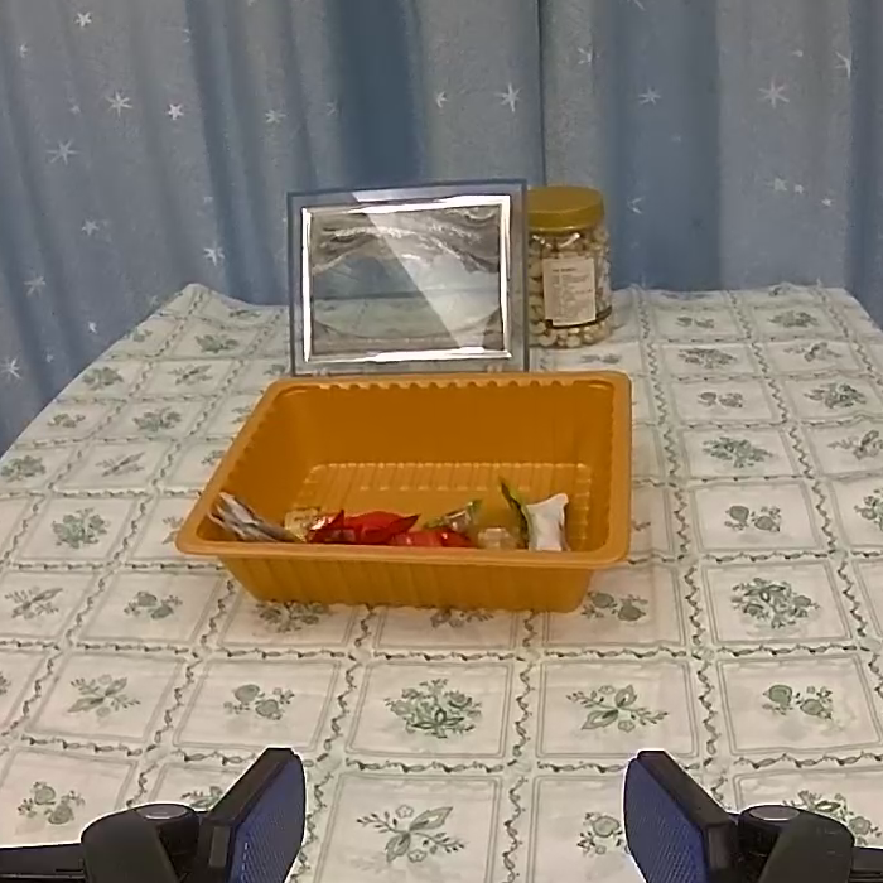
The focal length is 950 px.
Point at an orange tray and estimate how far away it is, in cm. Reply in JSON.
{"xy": [420, 449], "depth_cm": 70.3}
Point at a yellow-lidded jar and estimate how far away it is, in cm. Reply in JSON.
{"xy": [568, 216], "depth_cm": 81.6}
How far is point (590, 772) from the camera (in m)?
0.462
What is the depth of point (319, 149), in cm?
98.1
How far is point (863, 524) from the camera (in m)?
0.602
